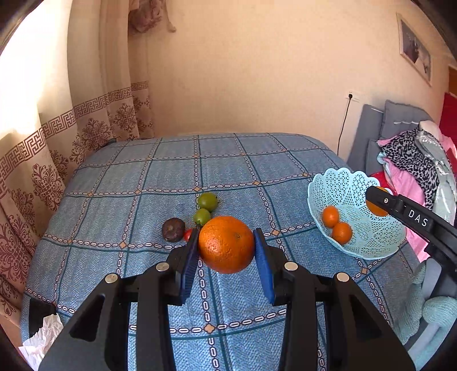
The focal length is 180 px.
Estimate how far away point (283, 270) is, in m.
0.072
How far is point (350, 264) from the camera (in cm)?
21.8
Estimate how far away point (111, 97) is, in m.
0.574
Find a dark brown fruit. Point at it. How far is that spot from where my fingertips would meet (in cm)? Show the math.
Where the fingertips would meet: at (226, 234), depth ≈ 13.1 cm
Dark brown fruit: at (173, 229), depth ≈ 25.1 cm
Forward = object depth - fingertip depth = 25.1 - 13.1 = 12.0 cm
Right of the fingertips ≈ -8.0 cm
Down from the fingertips ≈ 2.6 cm
Straight-line distance = sqrt(forward^2 + right^2 + down^2) = sqrt(12.0^2 + (-8.0)^2 + 2.6^2) = 14.7 cm
